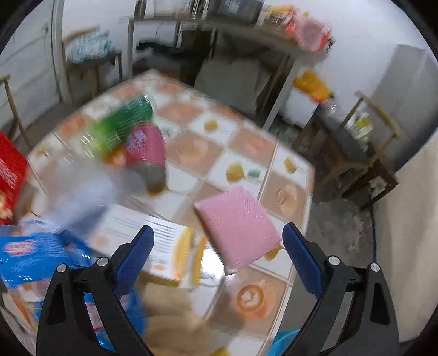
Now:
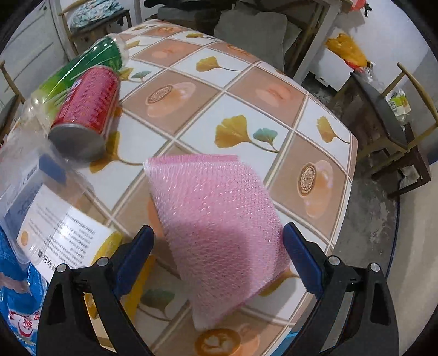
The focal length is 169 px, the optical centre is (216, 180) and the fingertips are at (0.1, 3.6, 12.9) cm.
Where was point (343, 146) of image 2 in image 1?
[302, 174]
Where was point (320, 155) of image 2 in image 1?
[287, 182]
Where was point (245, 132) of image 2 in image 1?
[242, 172]
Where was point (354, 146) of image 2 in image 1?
[311, 173]
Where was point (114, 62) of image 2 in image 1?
[149, 118]
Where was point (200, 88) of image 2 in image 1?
[211, 145]
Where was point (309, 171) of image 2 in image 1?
[281, 192]
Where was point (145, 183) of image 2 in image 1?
[190, 204]
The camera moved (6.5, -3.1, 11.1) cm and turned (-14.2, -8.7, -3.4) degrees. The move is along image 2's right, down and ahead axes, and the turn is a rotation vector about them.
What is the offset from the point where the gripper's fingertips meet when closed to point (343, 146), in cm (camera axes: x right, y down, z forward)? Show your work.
Same point in image 1: (302, 174)
Lens distortion: too large to triangulate
Depth by eye ≈ 18.7 cm
Right of the camera ≈ 18.1 cm
Down from the camera ≈ -4.9 cm
From the fingertips = (right, down, depth) − fingertips = (18.1, -4.9, 18.7) − (0.1, 3.6, 12.9) = (18.0, -8.5, 5.8) cm
Would the fingertips close on that exact spot? no
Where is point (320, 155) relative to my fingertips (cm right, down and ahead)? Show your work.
Same point in image 1: (287, 182)
Lens distortion: too large to triangulate
Depth by eye ≈ 17.3 cm
Right of the camera ≈ 12.5 cm
Down from the camera ≈ -3.0 cm
From the fingertips = (right, down, depth) − fingertips = (12.5, -3.0, 17.3) − (0.1, 3.6, 12.9) = (12.4, -6.6, 4.4) cm
Would the fingertips close on that exact spot? no
